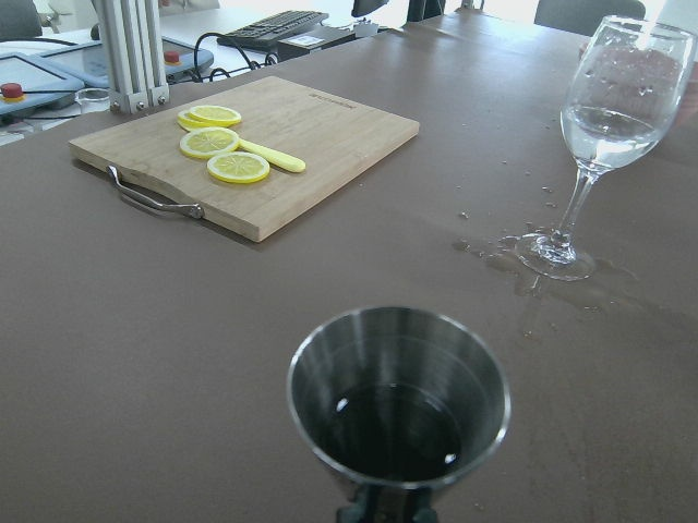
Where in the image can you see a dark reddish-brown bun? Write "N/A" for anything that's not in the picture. N/A
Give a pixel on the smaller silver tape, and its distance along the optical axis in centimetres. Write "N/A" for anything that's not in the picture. N/A
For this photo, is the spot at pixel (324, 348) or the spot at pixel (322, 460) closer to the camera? The spot at pixel (322, 460).
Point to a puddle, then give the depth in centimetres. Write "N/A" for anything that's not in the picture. (514, 256), 45.5 centimeters
